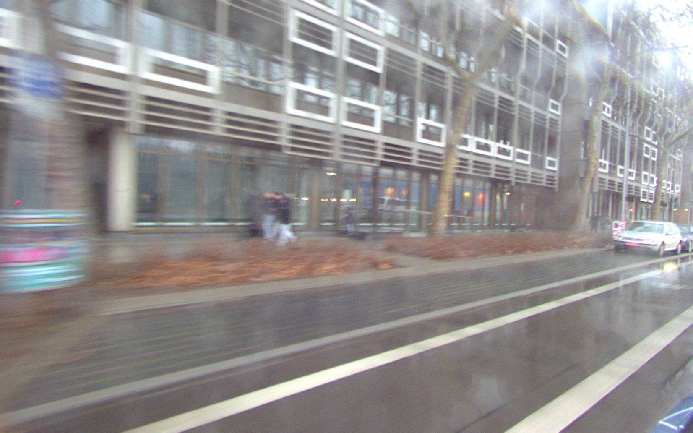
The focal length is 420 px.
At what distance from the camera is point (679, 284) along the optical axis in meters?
9.81

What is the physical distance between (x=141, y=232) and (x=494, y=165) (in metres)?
19.6

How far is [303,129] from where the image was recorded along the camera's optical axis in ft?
50.0

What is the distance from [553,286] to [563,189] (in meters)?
25.4

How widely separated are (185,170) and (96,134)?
8.25 meters

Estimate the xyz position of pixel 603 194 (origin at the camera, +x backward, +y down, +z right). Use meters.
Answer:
(-34.23, -1.69, 20.83)

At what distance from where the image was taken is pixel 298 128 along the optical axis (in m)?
15.2

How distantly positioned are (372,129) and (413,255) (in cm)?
714

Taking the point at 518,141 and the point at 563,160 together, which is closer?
the point at 518,141

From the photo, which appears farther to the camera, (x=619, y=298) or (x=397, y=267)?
(x=397, y=267)

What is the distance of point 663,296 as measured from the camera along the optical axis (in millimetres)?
8237

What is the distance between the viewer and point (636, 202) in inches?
1540

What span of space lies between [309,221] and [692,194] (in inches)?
2659

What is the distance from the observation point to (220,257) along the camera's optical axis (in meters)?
9.15

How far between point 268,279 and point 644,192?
41.9m

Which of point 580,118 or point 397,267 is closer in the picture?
point 397,267

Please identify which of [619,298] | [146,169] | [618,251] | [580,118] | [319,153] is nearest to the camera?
[619,298]

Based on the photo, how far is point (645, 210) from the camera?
41615 millimetres

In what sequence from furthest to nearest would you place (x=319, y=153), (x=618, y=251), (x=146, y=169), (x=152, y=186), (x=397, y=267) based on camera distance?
(x=152, y=186) → (x=146, y=169) → (x=618, y=251) → (x=319, y=153) → (x=397, y=267)

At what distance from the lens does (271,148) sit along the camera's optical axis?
15.8 meters

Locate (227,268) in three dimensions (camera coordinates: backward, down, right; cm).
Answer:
(-775, 94, -224)

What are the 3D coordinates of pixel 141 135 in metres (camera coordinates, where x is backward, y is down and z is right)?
(-13.20, -2.49, -6.58)

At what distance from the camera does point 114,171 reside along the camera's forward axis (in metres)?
12.0
